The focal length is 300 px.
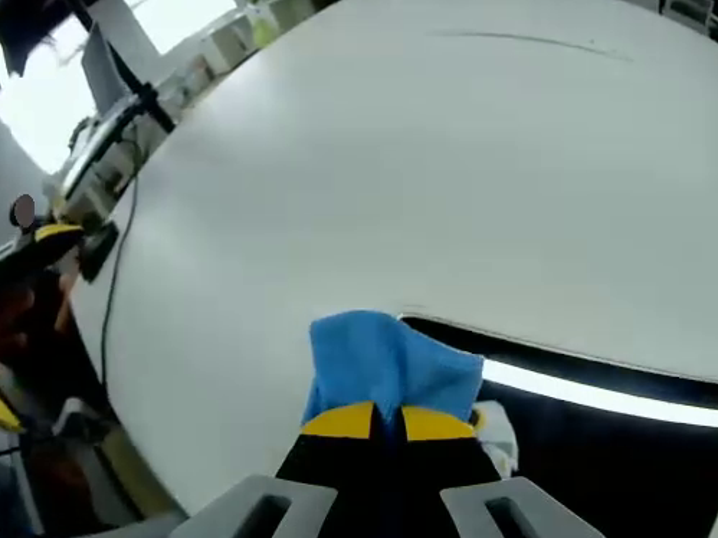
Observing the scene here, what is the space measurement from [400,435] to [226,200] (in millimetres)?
253

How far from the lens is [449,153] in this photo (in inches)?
7.84

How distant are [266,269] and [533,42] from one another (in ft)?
1.345

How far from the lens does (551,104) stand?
195 millimetres

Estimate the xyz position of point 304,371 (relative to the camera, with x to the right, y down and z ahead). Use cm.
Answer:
(-3.0, 5.6, 15.7)

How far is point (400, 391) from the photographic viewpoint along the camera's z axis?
4.12 inches

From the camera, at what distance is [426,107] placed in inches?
9.26

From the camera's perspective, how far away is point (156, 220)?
1.012ft

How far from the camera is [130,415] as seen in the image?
0.185m

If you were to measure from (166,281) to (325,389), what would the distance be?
210 millimetres

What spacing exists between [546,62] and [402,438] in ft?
1.212

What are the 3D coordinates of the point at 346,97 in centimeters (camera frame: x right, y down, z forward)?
(-1.5, -18.4, 28.8)

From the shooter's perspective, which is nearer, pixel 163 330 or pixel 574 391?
pixel 574 391

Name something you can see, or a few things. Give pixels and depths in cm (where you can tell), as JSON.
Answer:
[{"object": "blue cleaning cloth", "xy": [386, 367], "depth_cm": 11.1}, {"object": "white table", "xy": [472, 160], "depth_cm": 18.9}, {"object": "dark rectangular mirror", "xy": [587, 471]}]

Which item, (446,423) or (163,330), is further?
(163,330)

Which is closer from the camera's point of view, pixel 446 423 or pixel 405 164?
pixel 446 423

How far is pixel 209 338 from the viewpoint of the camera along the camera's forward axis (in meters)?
0.190

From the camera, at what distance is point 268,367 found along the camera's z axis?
6.48 inches
